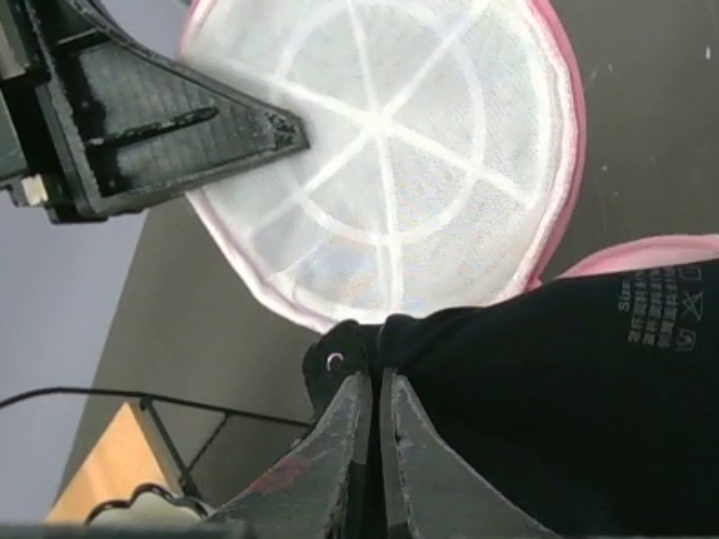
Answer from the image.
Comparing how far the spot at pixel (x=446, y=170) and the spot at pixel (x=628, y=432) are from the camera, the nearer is the spot at pixel (x=628, y=432).
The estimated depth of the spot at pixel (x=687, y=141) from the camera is 0.419 metres.
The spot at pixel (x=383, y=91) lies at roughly 0.255 metres from the camera.
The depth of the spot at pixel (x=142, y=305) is 0.740 metres.
